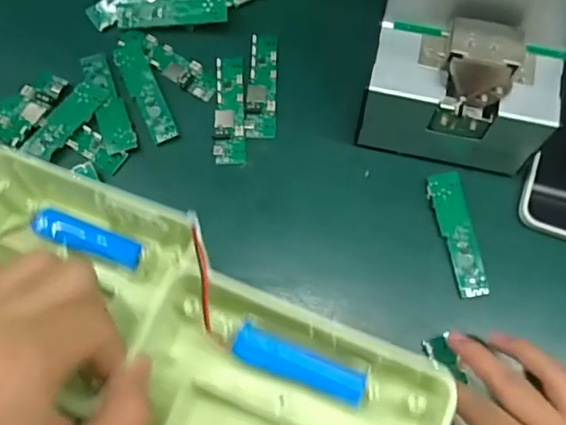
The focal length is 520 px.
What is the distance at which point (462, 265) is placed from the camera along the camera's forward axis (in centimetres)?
36.8

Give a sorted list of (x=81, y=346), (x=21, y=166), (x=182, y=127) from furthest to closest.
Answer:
(x=182, y=127) → (x=21, y=166) → (x=81, y=346)

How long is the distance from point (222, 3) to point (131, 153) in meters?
0.143

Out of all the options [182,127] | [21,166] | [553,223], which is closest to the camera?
[21,166]

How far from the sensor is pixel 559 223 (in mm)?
374

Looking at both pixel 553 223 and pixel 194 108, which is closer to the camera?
pixel 553 223

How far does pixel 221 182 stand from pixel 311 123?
8.4 centimetres

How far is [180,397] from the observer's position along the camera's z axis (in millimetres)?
242

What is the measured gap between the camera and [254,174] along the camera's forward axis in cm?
40.0

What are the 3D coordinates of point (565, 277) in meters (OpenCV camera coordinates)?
(0.204, 0.047, 0.367)

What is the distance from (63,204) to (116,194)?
0.056 m

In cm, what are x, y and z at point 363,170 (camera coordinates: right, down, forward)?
(6.2, -3.2, 39.8)

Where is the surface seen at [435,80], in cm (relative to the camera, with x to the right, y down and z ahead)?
(9.8, -8.5, 33.0)

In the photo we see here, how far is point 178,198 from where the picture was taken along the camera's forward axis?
0.389 metres

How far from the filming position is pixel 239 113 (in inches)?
16.28

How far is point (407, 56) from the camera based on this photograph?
0.336 m

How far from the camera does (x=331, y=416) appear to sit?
10.45 inches

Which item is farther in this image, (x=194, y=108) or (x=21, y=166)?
(x=194, y=108)

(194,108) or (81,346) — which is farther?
(194,108)

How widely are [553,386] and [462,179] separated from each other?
0.161 metres

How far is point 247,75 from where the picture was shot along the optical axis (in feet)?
1.387

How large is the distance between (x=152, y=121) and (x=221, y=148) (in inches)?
2.31

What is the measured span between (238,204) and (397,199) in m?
0.120
